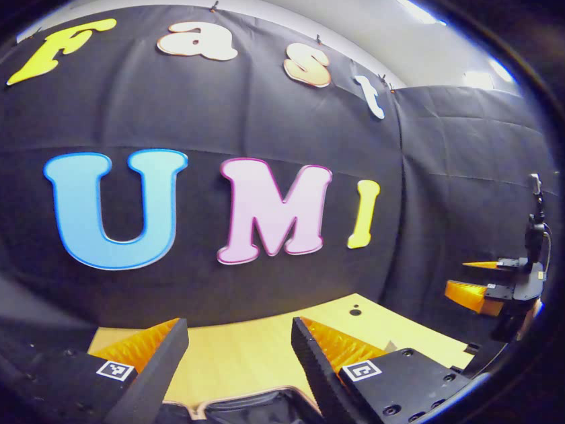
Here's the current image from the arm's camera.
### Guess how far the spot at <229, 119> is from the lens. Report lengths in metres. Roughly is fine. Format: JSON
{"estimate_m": 0.46}

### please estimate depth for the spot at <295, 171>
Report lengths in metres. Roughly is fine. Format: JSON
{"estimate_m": 0.60}

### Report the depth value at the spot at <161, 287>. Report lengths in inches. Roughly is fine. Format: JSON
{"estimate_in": 17}

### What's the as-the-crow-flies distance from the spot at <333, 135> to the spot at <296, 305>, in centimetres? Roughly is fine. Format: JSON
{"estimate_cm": 67}

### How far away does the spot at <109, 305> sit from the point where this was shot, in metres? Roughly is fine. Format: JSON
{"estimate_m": 0.37}

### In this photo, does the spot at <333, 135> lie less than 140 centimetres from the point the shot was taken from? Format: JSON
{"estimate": true}

